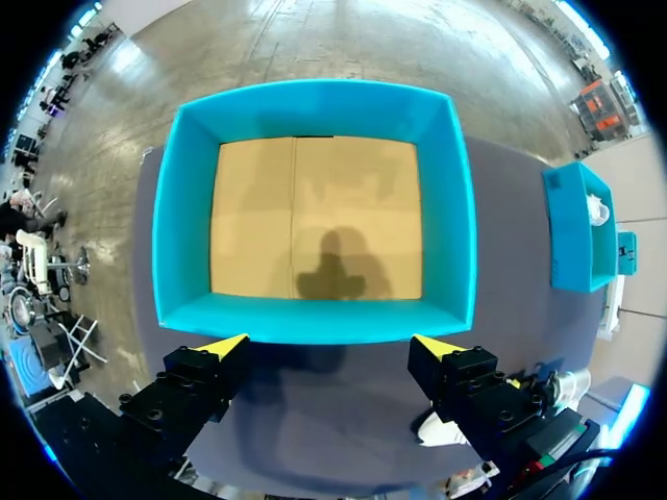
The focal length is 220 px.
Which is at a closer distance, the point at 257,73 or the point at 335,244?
the point at 335,244

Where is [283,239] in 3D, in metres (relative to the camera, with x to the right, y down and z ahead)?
(-0.075, -0.025, 0.338)

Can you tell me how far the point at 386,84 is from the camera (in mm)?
203

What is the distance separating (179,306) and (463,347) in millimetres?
487

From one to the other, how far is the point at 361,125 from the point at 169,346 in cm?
55.1

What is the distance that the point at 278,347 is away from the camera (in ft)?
1.119

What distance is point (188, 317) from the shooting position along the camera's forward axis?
0.223 meters

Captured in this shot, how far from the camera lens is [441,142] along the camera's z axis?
0.810ft

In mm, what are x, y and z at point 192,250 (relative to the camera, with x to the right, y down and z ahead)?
(-209, -7, 283)

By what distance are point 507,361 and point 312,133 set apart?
25.11 inches

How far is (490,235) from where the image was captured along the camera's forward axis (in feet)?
1.141

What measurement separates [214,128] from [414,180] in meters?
0.347

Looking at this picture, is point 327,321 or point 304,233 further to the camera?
point 304,233

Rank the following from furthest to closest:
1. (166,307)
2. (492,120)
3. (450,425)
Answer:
(492,120) > (450,425) > (166,307)

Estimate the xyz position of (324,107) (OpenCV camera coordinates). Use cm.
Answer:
(-1.0, -20.7, 25.9)

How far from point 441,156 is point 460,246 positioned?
0.423 ft

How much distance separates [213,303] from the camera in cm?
28.5

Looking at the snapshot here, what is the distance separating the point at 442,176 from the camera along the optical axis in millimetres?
261

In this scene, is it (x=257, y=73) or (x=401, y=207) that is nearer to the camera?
(x=401, y=207)

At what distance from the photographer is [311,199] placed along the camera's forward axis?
13.32 inches

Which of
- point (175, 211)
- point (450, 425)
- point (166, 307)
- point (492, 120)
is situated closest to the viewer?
point (166, 307)

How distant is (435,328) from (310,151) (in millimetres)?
319

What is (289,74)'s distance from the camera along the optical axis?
108.8 centimetres
